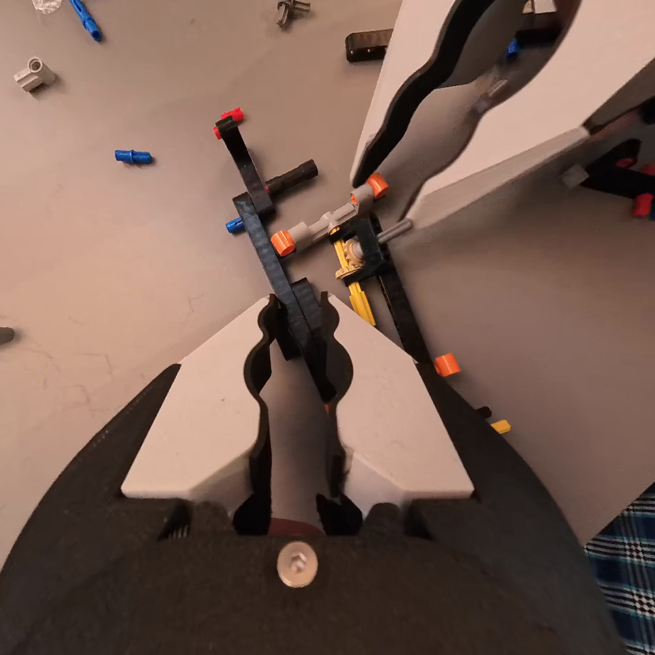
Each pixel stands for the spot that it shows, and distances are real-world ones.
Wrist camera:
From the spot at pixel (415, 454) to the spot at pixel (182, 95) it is 19.0 cm.
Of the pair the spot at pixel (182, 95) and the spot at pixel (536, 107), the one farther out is the spot at pixel (182, 95).
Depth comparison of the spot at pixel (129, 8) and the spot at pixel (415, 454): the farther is the spot at pixel (129, 8).
